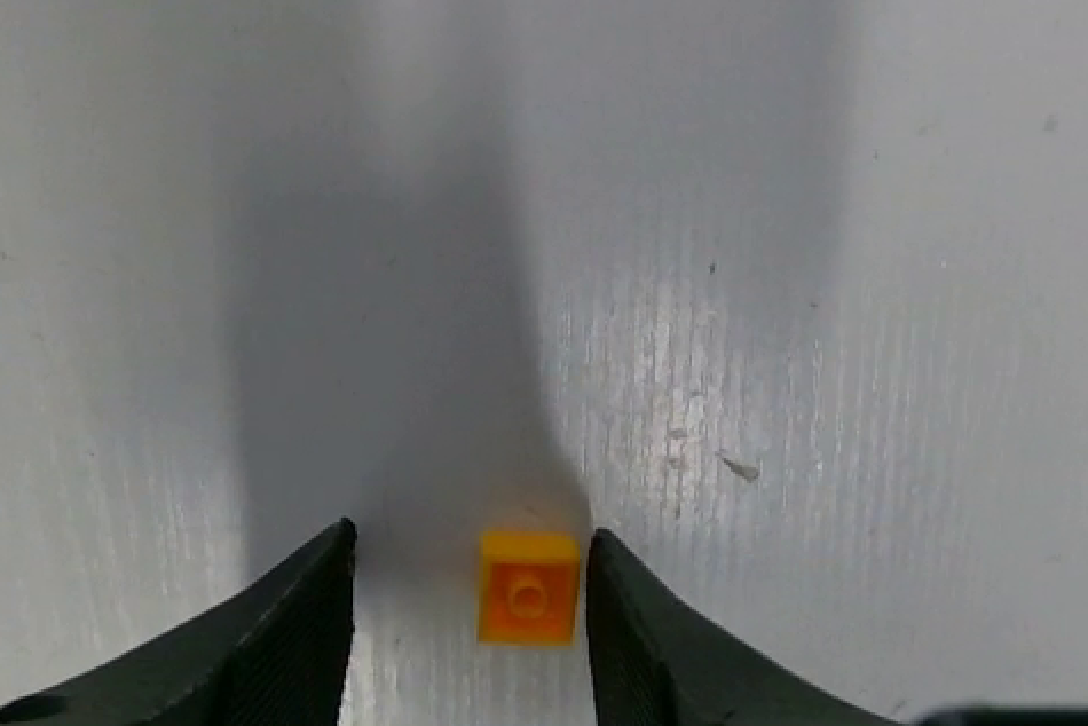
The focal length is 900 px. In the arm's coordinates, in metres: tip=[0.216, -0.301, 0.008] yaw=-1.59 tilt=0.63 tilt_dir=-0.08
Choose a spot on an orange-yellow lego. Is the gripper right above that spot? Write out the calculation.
Orange-yellow lego: pixel (530, 569)
Where the gripper would land: (467, 537)
Gap right in the image ≈ 0.010 m
Gap up in the image ≈ -0.003 m
Image right, in the arm's axes = (cos(yaw), sin(yaw)) = (cos(-1.59), sin(-1.59)) = (-0.019, -1.000)
Image up, in the arm's axes = (-sin(yaw), cos(yaw)) = (1.000, -0.019)
Move = gap right × image right + gap up × image up = 0.010 × (-0.019, -1.000) + (-0.003) × (1.000, -0.019) = (-0.003, -0.010) m
Goal = tip + move = (0.216, -0.301) + (-0.003, -0.010) = (0.213, -0.311) m
Distance to move = √((-0.003)² + (-0.010)²) = 0.010 m
Lined up (within 0.02 m)? 0.010 < 0.02, so yes
